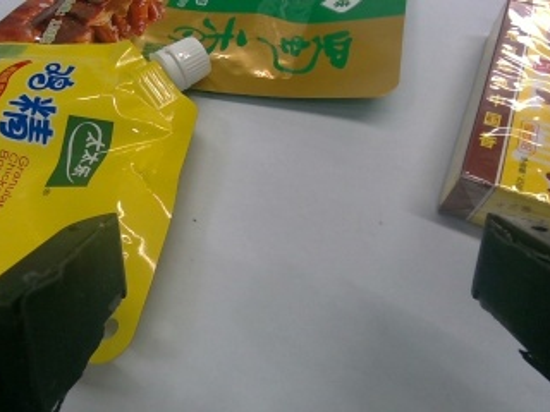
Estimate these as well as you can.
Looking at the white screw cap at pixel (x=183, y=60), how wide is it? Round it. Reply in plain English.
The breadth of the white screw cap at pixel (x=183, y=60) is about 2 centimeters.

